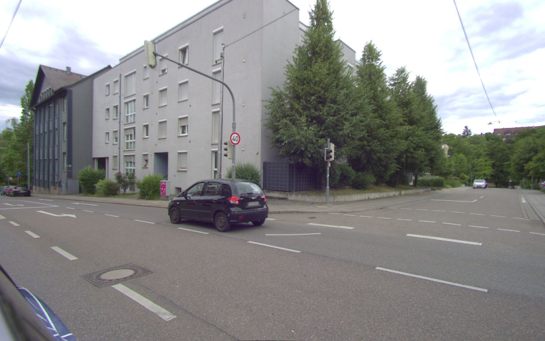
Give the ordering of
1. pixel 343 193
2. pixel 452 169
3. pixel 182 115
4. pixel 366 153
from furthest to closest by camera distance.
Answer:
pixel 452 169, pixel 182 115, pixel 366 153, pixel 343 193

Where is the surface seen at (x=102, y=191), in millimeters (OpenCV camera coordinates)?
(-15675, 1973, 26710)

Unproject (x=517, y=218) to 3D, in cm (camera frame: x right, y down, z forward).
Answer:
(961, 182, 1093)

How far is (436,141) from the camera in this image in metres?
24.2

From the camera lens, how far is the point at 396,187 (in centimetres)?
2601

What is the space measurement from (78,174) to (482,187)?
5686 centimetres

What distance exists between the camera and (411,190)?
2550cm

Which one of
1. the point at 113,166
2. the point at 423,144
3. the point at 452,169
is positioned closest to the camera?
the point at 423,144

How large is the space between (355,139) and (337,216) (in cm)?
642

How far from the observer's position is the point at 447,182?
4477 cm

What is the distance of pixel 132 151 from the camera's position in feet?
93.9

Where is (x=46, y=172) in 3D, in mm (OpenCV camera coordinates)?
(-33489, 366, 42840)

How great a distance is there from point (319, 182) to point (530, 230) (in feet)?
34.8

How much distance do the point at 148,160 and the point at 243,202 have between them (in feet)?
72.4

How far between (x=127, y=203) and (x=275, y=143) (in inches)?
425

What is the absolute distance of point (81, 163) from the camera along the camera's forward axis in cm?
3562

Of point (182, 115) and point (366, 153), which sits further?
point (182, 115)

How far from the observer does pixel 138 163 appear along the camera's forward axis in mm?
27737

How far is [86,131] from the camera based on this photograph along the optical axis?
36.0 m

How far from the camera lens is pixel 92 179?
30071 mm

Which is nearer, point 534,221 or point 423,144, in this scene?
point 534,221

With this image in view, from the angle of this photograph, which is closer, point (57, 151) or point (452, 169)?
point (57, 151)

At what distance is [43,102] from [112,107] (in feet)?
55.0
